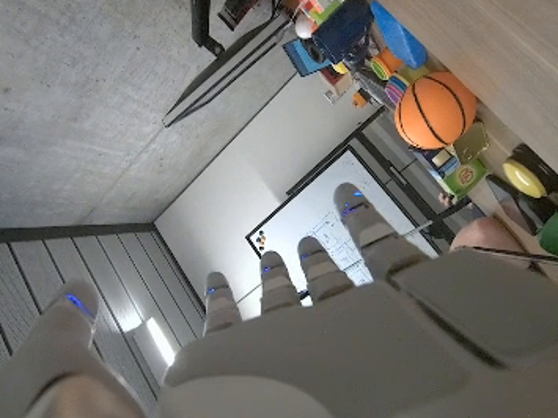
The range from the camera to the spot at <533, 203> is 0.73 m.
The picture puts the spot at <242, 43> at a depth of 0.85 m.
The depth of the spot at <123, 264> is 2.07 m.
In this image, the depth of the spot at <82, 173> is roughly 1.60 m.
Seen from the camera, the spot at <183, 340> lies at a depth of 2.11 m.
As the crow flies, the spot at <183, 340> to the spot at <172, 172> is 1.02 m.
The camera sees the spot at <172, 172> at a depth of 2.27 m.
